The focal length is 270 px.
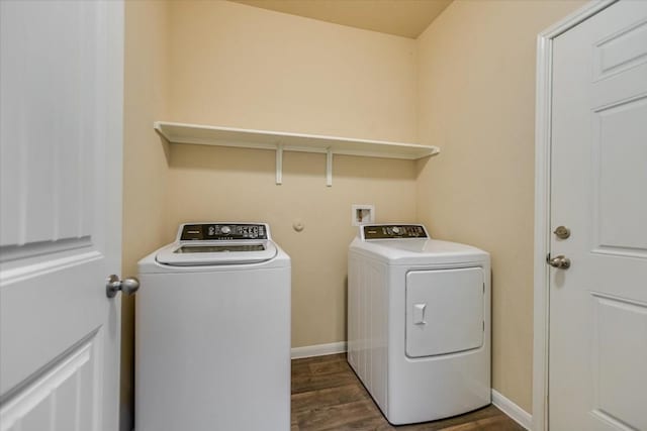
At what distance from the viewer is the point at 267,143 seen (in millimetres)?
2148

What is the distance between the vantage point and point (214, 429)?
1.22 metres

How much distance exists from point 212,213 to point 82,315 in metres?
1.50

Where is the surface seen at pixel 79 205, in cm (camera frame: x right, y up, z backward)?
(-56, 2, -62)

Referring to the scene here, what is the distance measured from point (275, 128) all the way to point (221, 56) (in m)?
0.66

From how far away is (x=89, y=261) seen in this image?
647 mm

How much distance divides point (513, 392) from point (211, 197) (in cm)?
229

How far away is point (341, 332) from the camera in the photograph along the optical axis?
231cm

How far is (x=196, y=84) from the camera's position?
2025 mm

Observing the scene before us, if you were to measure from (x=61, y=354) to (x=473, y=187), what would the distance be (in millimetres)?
2086

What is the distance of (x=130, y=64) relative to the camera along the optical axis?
130cm

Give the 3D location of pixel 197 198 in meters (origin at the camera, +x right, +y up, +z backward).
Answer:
(-0.94, 0.13, -2.04)

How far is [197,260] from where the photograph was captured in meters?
1.23

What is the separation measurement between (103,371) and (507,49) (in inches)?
92.3

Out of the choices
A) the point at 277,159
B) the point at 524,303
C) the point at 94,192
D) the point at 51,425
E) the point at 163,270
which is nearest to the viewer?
the point at 51,425

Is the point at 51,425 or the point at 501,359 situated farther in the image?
the point at 501,359

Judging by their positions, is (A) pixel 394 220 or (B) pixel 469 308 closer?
(B) pixel 469 308

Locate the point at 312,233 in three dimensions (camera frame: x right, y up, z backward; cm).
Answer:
(-9, -15, -226)

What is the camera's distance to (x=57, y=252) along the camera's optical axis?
1.81 ft

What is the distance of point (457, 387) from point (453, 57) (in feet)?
7.37

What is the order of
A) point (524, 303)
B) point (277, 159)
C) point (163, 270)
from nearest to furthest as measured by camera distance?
point (163, 270) → point (524, 303) → point (277, 159)

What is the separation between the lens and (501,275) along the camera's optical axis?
1631mm

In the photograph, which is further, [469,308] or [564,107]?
[469,308]
